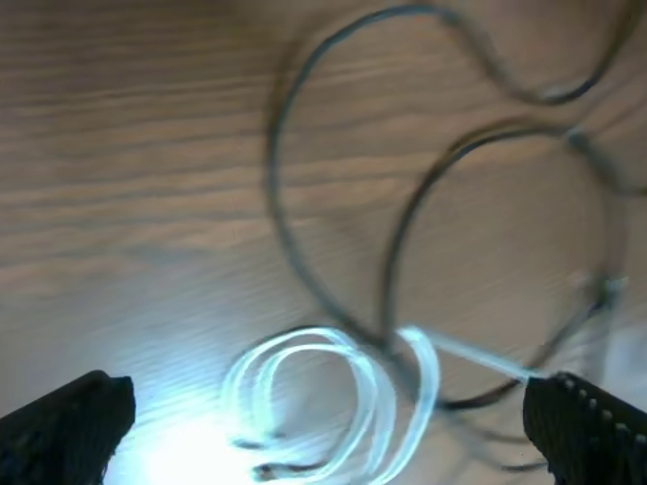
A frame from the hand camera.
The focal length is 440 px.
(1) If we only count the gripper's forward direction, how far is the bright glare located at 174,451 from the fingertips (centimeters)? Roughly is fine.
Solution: Roughly 10 cm.
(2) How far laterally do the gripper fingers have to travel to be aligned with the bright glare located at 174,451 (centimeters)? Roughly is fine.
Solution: Left: 9 cm.
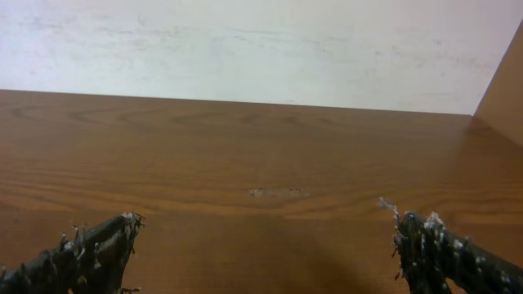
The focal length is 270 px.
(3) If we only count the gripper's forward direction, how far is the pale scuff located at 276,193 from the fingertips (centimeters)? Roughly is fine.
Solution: Roughly 23 cm.
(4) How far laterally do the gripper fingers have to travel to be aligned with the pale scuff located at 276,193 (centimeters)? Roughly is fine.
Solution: Right: 2 cm.
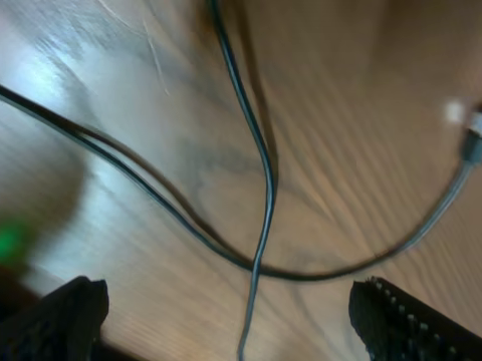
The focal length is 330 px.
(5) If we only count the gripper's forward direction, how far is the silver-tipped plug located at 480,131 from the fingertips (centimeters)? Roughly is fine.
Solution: Roughly 12 cm.
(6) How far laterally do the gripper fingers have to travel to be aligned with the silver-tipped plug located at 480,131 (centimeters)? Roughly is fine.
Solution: Right: 15 cm.
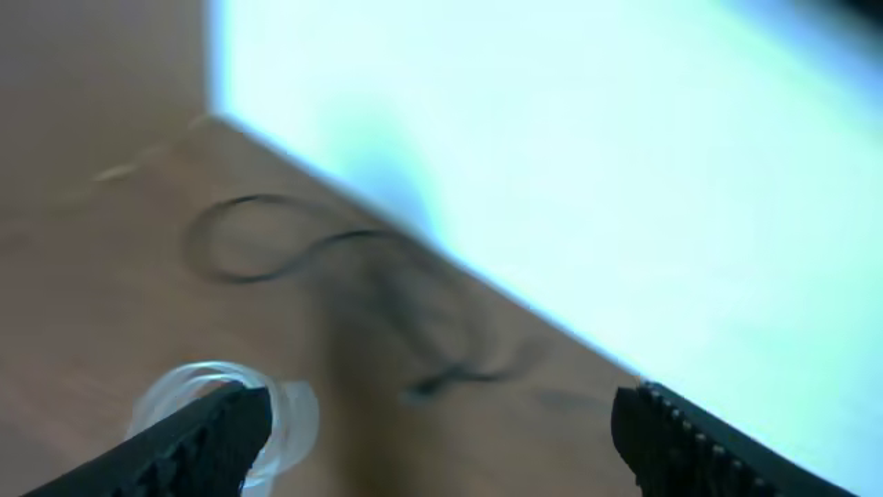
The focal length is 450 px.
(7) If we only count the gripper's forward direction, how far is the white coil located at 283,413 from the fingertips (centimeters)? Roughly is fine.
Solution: Roughly 22 cm.
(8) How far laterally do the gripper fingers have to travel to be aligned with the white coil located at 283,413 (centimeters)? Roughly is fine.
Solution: Left: 14 cm.
